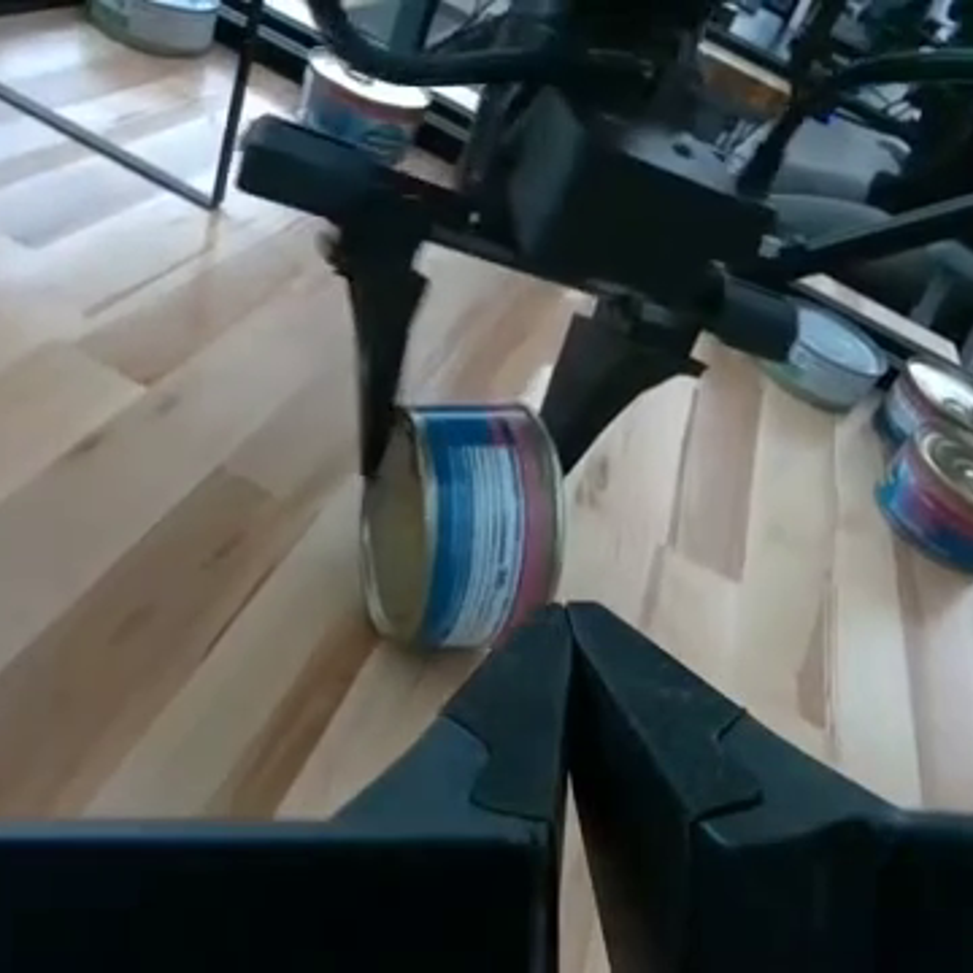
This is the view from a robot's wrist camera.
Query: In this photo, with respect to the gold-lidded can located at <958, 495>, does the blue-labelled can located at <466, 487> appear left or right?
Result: left
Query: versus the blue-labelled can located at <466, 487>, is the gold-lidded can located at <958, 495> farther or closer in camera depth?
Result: farther
